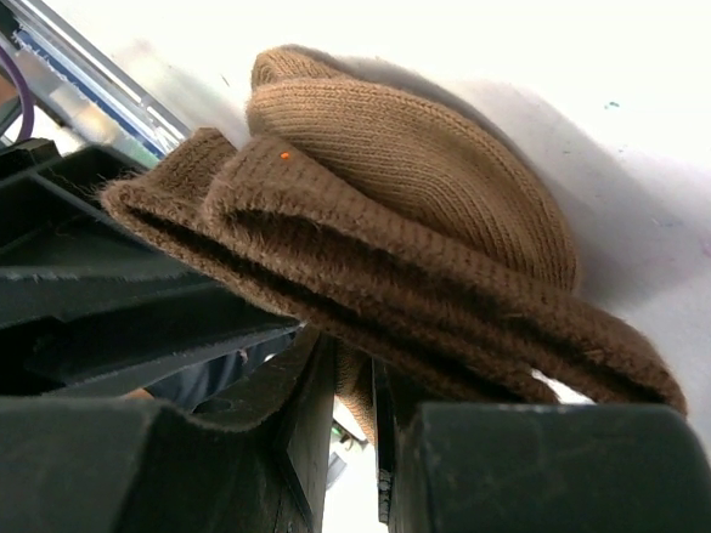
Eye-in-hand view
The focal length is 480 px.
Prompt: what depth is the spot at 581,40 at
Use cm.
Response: Around 4.6 cm.

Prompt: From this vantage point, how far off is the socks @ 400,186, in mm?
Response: Around 76 mm.

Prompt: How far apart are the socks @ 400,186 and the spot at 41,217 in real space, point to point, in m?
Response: Around 0.126 m.

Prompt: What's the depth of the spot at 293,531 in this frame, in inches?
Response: Around 3.1 in.

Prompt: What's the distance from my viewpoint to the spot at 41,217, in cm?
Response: Around 14.8 cm.

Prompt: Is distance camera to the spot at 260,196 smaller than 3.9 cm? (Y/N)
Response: N.

